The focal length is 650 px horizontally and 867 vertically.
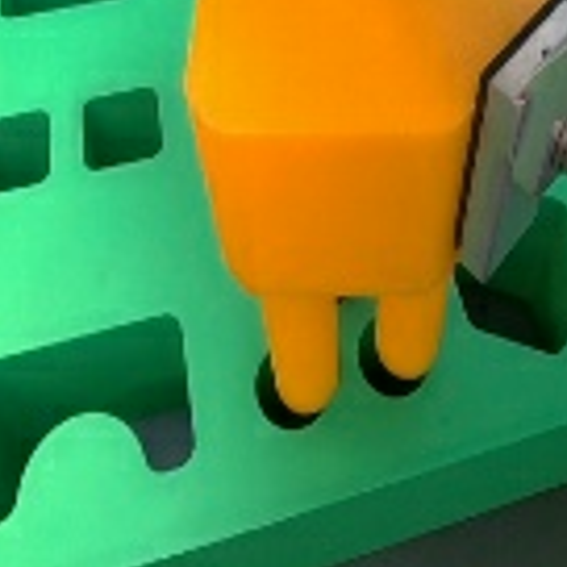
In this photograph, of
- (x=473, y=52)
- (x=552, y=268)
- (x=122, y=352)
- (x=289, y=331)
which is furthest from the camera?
(x=552, y=268)

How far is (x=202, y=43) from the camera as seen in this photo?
11.7 cm

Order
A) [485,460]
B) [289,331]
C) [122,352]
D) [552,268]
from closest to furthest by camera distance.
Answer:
[289,331] → [485,460] → [122,352] → [552,268]

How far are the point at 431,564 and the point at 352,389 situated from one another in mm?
63

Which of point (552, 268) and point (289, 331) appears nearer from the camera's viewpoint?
point (289, 331)

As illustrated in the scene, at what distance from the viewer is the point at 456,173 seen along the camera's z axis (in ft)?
0.376

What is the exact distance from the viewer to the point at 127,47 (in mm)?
259

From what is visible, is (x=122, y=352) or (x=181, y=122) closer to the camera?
(x=122, y=352)

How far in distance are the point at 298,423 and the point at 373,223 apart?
0.394 ft

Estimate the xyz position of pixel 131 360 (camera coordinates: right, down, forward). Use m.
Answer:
(-0.050, 0.019, 0.221)

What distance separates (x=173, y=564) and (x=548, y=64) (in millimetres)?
138

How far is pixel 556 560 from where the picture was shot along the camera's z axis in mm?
220

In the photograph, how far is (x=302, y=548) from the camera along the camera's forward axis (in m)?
0.201

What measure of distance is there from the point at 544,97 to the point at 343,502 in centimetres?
11.0

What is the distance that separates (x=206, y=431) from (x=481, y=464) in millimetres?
82

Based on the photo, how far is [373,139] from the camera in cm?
10.7

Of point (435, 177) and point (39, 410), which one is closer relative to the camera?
point (435, 177)

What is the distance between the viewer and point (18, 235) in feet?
0.730

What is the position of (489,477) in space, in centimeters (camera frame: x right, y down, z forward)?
(6.5, 4.6, 20.2)

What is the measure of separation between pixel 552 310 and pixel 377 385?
0.248 feet

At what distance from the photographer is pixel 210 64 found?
11.3 cm

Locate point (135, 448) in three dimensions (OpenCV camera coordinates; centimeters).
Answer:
(-4.1, 3.5, 19.1)

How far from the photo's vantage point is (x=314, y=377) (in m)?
0.174
